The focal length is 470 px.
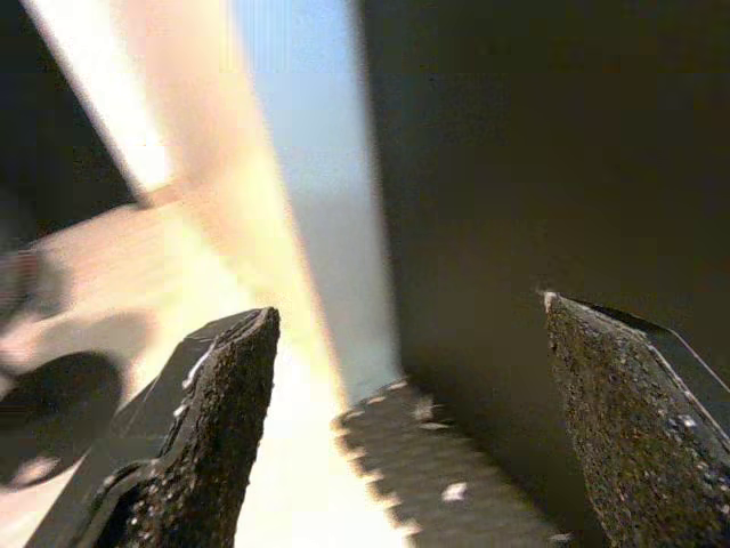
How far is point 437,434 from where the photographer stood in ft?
2.63

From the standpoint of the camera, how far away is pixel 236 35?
0.42 metres

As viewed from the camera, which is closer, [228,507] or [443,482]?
[228,507]

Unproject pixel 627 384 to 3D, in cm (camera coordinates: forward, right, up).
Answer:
(7.4, 4.2, -1.8)

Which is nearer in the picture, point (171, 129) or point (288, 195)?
point (288, 195)

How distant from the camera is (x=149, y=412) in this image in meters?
0.07

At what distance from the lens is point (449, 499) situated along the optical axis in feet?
2.39

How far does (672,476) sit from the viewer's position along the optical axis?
0.06 meters

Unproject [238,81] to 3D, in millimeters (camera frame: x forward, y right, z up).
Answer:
(459, -125, 189)

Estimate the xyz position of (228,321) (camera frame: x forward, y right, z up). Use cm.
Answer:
(9.0, -2.7, -0.9)

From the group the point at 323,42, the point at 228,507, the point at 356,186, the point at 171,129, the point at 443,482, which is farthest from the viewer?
the point at 171,129

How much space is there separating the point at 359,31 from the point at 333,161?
5.83 inches

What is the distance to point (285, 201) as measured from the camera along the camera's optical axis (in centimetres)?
55.5

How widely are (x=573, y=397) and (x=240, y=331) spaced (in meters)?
0.07

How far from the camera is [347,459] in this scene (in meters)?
0.83

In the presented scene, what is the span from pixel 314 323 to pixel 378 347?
0.16 meters

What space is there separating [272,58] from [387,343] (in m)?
0.55

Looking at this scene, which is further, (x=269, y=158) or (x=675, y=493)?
(x=269, y=158)

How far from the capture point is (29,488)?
36.76 inches

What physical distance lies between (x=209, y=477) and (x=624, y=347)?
2.68 inches

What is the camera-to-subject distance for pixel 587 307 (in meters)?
0.09

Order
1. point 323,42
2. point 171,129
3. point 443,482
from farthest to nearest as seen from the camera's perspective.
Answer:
point 171,129 → point 443,482 → point 323,42
